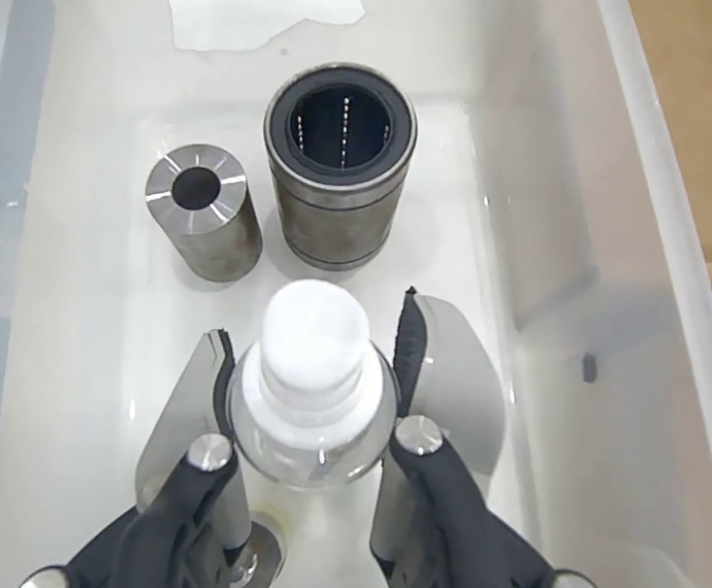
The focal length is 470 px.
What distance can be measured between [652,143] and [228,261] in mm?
153

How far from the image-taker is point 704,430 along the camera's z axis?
108 mm

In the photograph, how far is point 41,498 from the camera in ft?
0.455

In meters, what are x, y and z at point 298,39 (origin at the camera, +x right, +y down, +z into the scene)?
(-0.027, -0.112, 0.210)

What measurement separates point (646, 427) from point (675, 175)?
0.226 ft

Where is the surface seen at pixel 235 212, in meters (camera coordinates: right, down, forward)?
(-0.045, -0.029, 0.170)

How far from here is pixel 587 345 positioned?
0.157m

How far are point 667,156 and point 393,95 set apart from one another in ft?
0.282

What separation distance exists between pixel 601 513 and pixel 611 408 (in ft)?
0.119

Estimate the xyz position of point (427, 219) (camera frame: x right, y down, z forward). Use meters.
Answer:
(0.033, -0.036, 0.229)

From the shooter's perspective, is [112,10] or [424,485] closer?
[424,485]

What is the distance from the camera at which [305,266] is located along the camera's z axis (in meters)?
0.218

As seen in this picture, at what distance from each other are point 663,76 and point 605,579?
25.8 centimetres

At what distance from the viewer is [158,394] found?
0.642ft

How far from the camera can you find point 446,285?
22.0cm

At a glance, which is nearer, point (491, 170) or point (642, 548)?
point (642, 548)

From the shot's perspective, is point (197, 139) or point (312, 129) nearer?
point (312, 129)

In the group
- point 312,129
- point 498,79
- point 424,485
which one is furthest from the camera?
point 498,79

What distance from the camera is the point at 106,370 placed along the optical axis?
19.4 centimetres

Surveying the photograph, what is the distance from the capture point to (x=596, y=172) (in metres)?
0.152

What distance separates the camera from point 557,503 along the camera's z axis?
17.7cm

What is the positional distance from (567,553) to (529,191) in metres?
0.144

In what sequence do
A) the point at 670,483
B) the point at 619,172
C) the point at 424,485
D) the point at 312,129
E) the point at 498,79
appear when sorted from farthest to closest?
the point at 498,79 > the point at 312,129 > the point at 619,172 > the point at 670,483 > the point at 424,485
